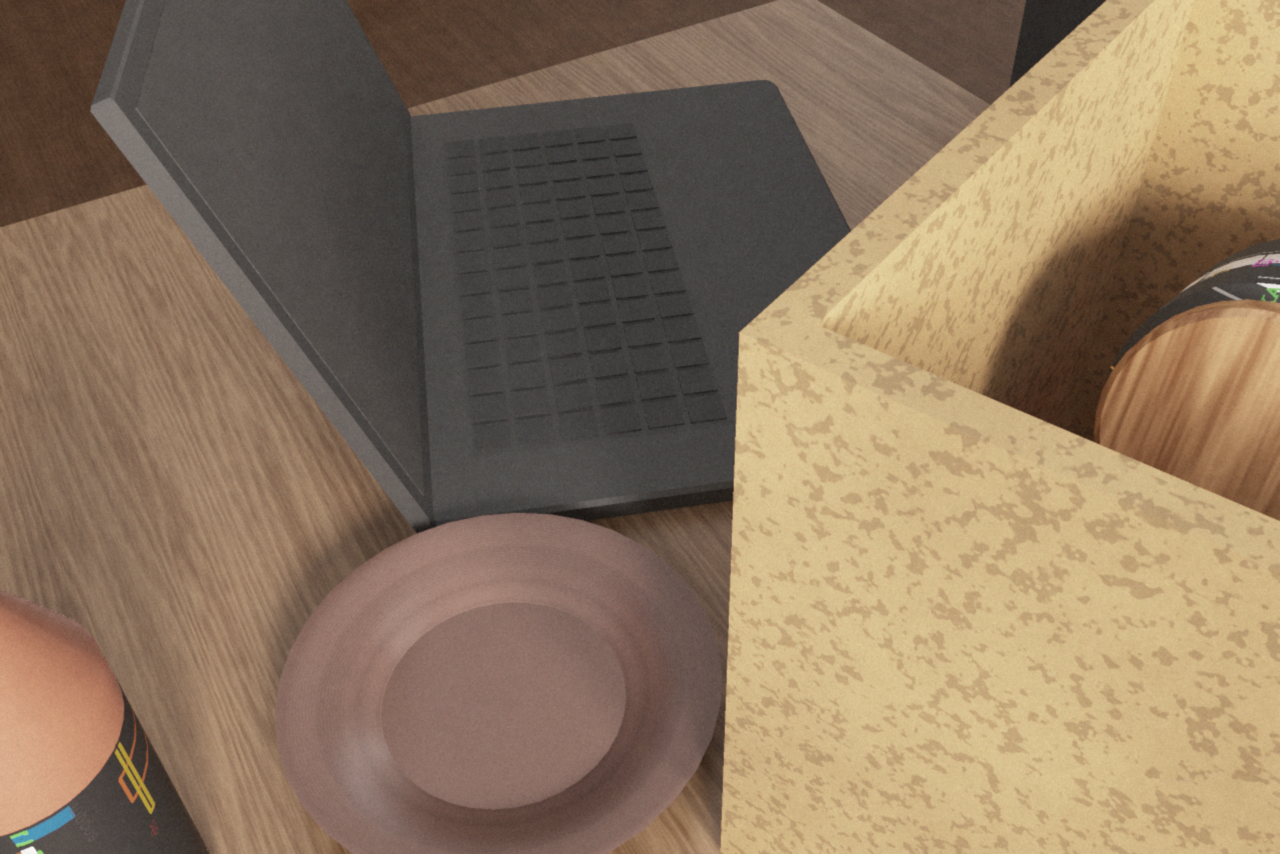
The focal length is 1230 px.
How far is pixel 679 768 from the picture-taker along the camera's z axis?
1.353 ft

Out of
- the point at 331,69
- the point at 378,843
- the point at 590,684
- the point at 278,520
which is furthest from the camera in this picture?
the point at 331,69

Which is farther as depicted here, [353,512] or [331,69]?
[331,69]

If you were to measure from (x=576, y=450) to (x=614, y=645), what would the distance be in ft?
0.329

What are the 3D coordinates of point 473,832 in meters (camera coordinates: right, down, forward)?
(-0.055, 0.133, 0.405)

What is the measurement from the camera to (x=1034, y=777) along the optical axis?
0.281 m

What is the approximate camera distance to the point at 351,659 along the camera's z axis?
45.6 cm

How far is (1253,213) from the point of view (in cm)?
43.3

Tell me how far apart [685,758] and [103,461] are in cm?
30.6

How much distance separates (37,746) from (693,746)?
20.5 centimetres

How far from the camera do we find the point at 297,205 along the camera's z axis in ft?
1.585

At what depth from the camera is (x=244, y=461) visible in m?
0.550

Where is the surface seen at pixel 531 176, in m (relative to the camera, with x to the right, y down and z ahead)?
(-0.061, -0.141, 0.693)

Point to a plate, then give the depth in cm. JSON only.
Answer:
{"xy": [499, 692], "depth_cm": 45.2}

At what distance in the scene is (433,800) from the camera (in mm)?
420

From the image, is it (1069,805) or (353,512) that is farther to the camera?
(353,512)

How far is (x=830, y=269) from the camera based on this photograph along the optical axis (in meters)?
0.273

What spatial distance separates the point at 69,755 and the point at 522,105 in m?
0.532
